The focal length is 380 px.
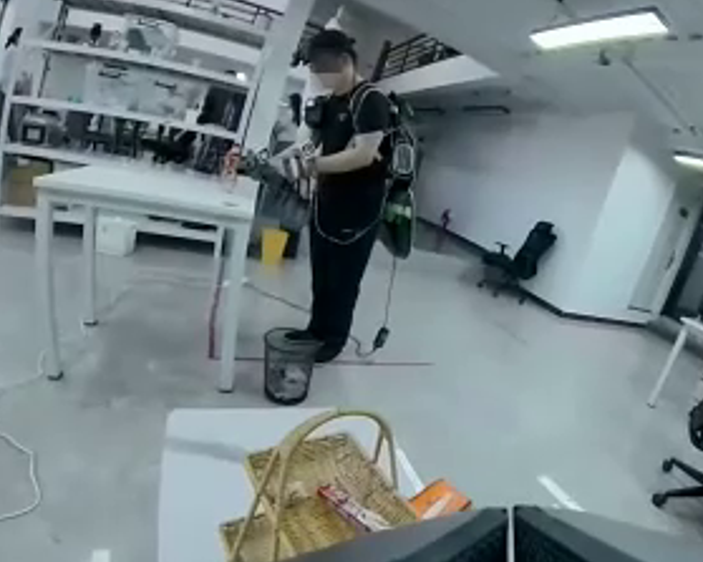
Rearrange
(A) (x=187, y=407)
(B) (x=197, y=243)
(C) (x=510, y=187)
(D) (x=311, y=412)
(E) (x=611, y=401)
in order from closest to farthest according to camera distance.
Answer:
(D) (x=311, y=412) < (A) (x=187, y=407) < (E) (x=611, y=401) < (B) (x=197, y=243) < (C) (x=510, y=187)

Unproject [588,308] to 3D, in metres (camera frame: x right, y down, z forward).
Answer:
(2.884, 0.316, 4.083)

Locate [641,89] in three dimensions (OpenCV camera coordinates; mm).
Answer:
(2685, -2054, 2871)

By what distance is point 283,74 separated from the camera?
342.7cm

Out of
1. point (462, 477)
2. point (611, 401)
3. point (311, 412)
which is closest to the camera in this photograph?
point (311, 412)

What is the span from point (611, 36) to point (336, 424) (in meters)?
2.774

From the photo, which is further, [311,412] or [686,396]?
[686,396]

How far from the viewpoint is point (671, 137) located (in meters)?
3.385

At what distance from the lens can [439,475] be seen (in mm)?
1351

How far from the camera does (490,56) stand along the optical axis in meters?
3.745

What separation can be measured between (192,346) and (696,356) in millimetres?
5562

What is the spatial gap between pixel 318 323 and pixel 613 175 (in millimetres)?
3717

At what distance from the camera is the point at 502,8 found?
114.93 inches

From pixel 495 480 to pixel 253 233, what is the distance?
3111 mm

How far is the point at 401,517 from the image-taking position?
1.366 ft

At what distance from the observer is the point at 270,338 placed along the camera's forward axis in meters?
1.664

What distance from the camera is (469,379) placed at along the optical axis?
2.165 metres

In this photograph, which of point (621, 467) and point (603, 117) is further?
point (603, 117)

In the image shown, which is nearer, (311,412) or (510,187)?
(311,412)

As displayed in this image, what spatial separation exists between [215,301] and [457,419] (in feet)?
5.470

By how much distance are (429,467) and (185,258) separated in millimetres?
2583

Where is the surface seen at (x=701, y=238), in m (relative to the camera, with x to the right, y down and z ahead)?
(4.509, -0.709, 3.622)

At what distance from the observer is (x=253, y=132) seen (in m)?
3.525
